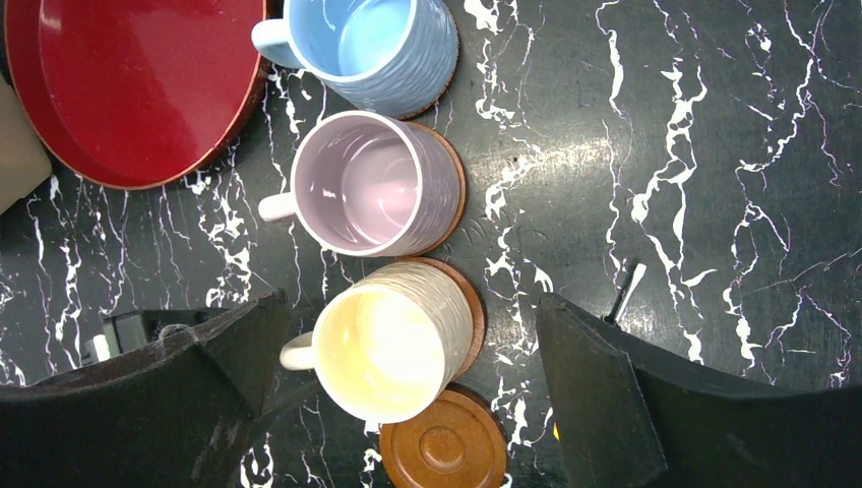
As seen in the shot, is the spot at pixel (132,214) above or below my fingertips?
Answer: Above.
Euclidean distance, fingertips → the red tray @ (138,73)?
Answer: 43.9 centimetres.
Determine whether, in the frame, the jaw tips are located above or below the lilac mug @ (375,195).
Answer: Below.
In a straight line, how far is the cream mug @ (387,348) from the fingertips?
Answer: 17.2 centimetres.
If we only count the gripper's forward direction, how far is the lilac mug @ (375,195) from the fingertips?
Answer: 17.6 centimetres.
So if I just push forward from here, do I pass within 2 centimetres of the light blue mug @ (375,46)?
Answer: No.
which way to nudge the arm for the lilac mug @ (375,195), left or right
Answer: Left.
